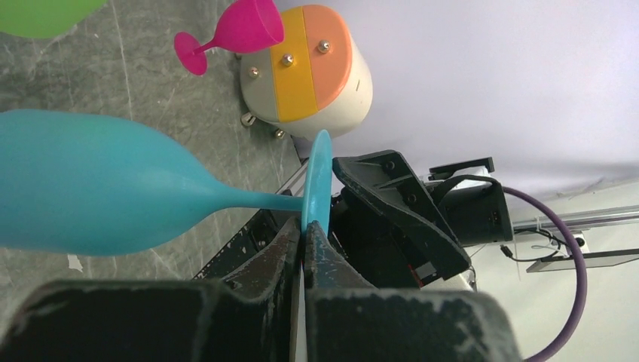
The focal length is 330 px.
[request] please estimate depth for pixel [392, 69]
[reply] It's roughly 786 mm from the lens.
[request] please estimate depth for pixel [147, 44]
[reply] It's roughly 483 mm from the lens.
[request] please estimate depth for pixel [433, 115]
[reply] It's roughly 811 mm from the lens.
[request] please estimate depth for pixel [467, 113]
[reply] It's roughly 793 mm from the lens.
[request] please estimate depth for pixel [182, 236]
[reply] It's roughly 475 mm from the lens.
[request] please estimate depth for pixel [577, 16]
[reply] It's roughly 663 mm from the lens.
